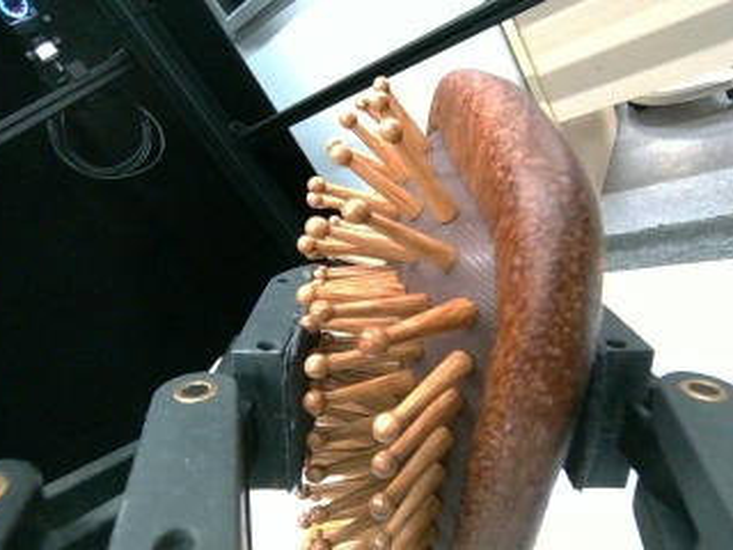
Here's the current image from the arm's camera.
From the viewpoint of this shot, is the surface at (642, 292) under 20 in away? Yes.
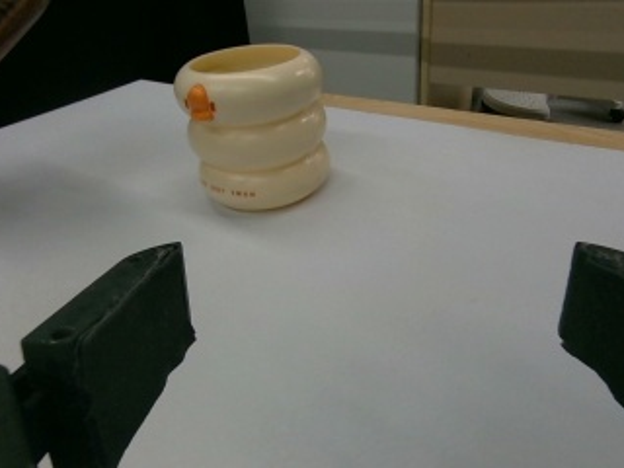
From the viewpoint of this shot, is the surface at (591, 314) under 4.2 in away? Yes.
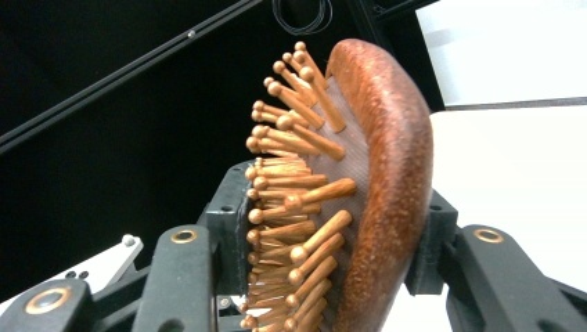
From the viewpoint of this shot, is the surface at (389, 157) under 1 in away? No.
